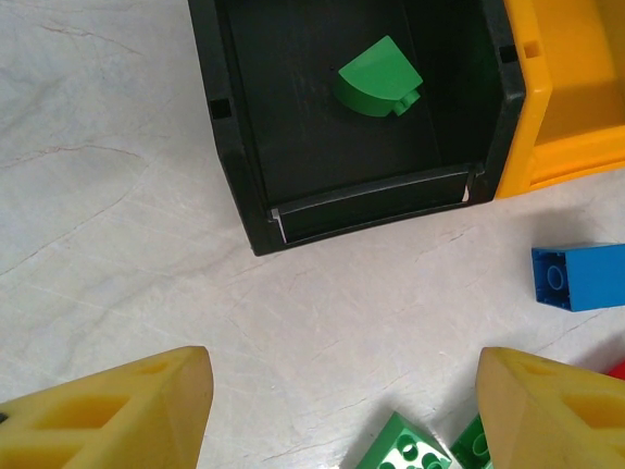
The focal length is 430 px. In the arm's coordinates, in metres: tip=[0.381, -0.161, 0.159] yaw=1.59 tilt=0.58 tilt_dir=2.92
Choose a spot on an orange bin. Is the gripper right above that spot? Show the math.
Orange bin: at (602, 16)
Where the gripper would land: (305, 302)
Error right in the image ≈ 0.179 m
Error up in the image ≈ 0.167 m
Image right, in the arm's axes = (cos(yaw), sin(yaw)) = (cos(1.59), sin(1.59)) = (-0.019, 1.000)
Image up, in the arm's axes = (-sin(yaw), cos(yaw)) = (-1.000, -0.019)
Move = error right · image right + error up · image up = 0.179 · (-0.019, 1.000) + 0.167 · (-1.000, -0.019) = (-0.170, 0.176) m
Target = tip + move = (0.381, -0.161) + (-0.170, 0.176) = (0.211, 0.015) m
Length of the move = √((-0.170)² + 0.176²) = 0.245 m
Lined up (within 0.02 m)? 0.245 ≥ 0.02, so no
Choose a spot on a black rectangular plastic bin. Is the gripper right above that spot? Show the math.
Black rectangular plastic bin: at (284, 14)
Where the gripper would land: (305, 302)
Error right in the image ≈ -0.012 m
Error up in the image ≈ 0.156 m
Image right, in the arm's axes = (cos(yaw), sin(yaw)) = (cos(1.59), sin(1.59)) = (-0.019, 1.000)
Image up, in the arm's axes = (-sin(yaw), cos(yaw)) = (-1.000, -0.019)
Move = error right · image right + error up · image up = -0.012 · (-0.019, 1.000) + 0.156 · (-1.000, -0.019) = (-0.156, -0.015) m
Target = tip + move = (0.381, -0.161) + (-0.156, -0.015) = (0.225, -0.176) m
Length of the move = √((-0.156)² + (-0.015)²) = 0.157 m
Lined up (within 0.02 m)? 0.157 ≥ 0.02, so no
